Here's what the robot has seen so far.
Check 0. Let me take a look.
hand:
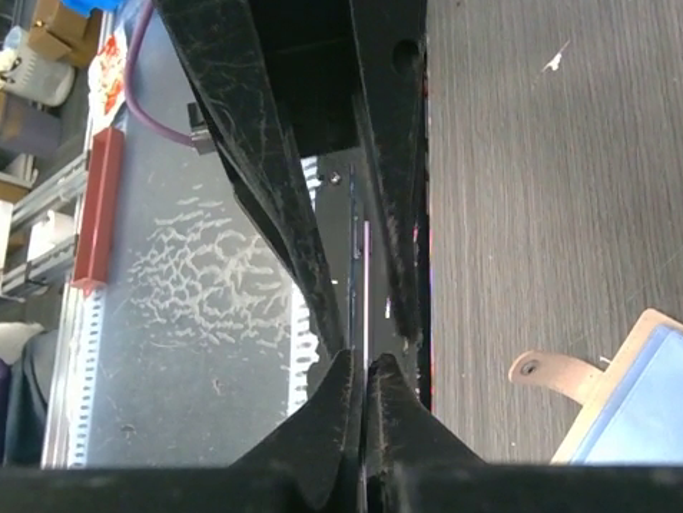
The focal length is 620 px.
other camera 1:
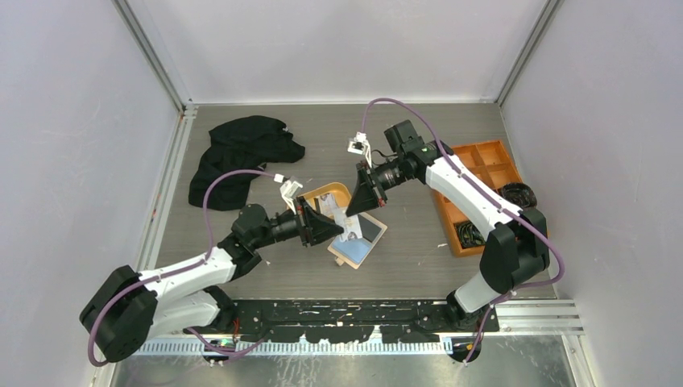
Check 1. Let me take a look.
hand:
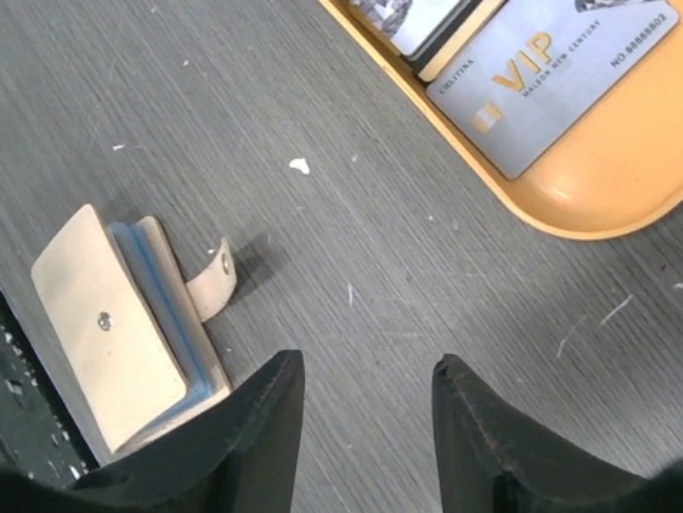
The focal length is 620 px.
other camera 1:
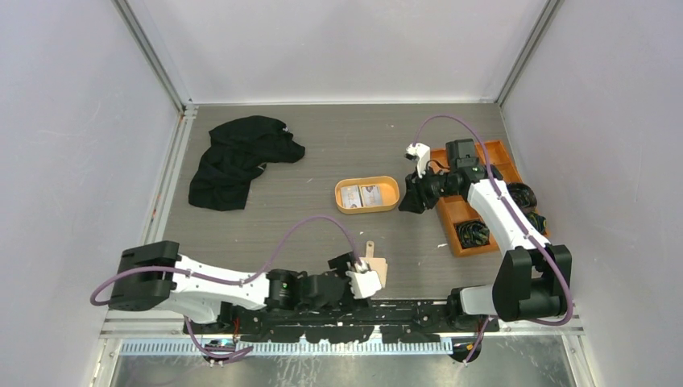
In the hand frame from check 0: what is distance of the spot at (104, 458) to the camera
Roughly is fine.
Approximately 0.66 m.
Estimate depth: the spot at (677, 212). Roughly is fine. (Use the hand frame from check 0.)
0.31 m from the camera.
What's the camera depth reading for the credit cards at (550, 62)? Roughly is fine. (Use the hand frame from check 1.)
That's 0.24 m.
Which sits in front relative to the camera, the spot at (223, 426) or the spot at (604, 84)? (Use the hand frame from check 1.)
It's the spot at (223, 426).
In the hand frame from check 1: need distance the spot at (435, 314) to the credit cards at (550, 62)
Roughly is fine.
I'd say 0.11 m.
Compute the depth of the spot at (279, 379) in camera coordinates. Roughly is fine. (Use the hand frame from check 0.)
About 0.49 m from the camera.
